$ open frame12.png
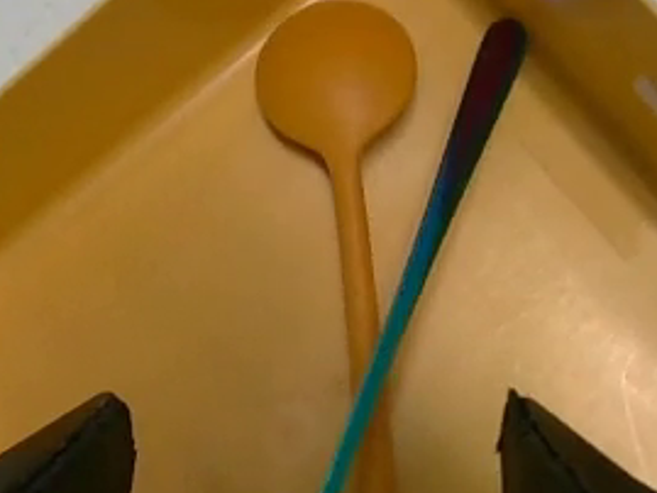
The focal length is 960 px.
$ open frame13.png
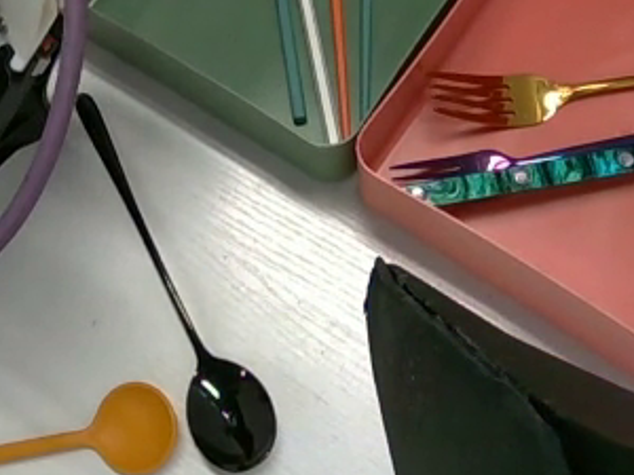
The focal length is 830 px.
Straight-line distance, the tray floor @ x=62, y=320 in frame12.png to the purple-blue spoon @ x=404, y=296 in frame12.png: 9.1 centimetres.
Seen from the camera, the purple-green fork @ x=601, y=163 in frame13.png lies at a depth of 38.9 centimetres.
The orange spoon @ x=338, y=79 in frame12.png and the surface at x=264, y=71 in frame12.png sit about 1.9 centimetres from each other.
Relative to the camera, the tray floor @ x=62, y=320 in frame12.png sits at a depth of 25.3 centimetres.
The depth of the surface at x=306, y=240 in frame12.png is 24.8 centimetres.
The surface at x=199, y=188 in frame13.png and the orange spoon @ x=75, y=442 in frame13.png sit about 13.6 centimetres from each other.
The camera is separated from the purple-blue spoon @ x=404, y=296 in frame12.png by 23.5 centimetres.
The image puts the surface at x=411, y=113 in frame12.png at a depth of 24.9 centimetres.
